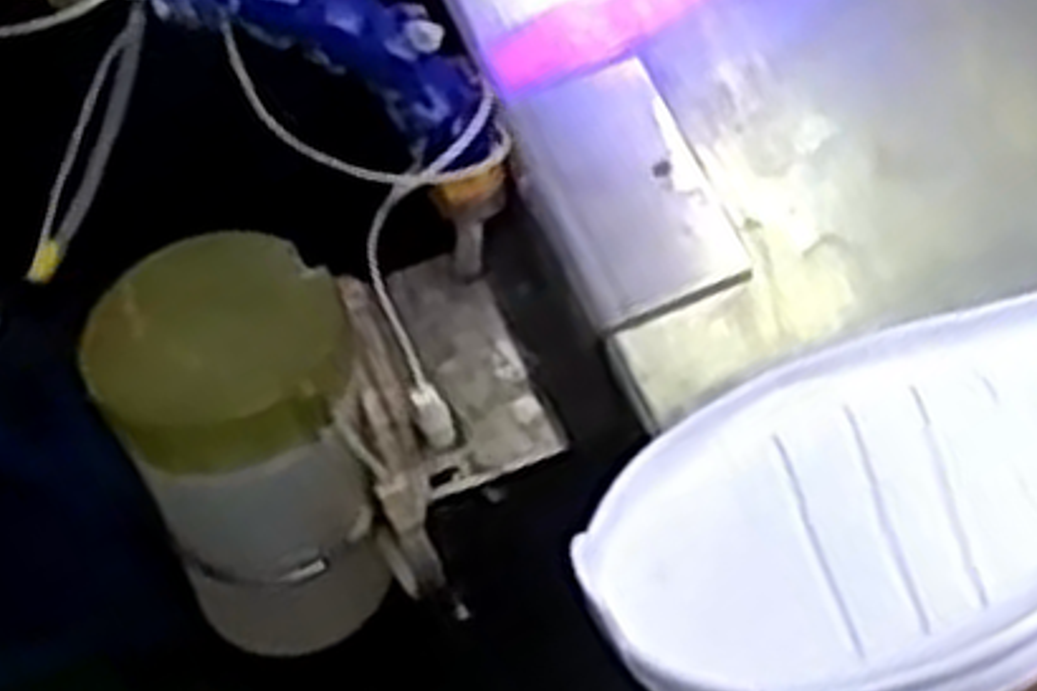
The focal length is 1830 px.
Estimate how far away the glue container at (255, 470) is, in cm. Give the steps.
Endpoints: (167, 247), (357, 631)
Actual span: about 13.0 cm
Apparent span = sqrt((357 - 167)^2 + (631 - 247)^2) = 428 px
Distance = focal length * actual span / apparent span = 1830 * 13.0 / 428 = 55.6 cm
